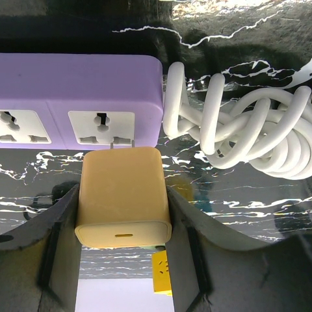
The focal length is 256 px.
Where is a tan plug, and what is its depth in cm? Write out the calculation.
Location: (122, 193)
Endpoints: (120, 149), (123, 247)
Size in the image = √((123 - 120)² + (247 - 149)²) = 98 px
Physical size ≈ 4.9 cm
Depth = focal length × physical size / size in the image = 256 × 4.9 / 98 = 12.8 cm
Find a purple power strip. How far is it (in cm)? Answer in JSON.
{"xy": [40, 78], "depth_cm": 12.8}
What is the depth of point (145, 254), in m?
0.575
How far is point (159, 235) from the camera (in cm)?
11.8
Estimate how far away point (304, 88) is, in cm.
14.1
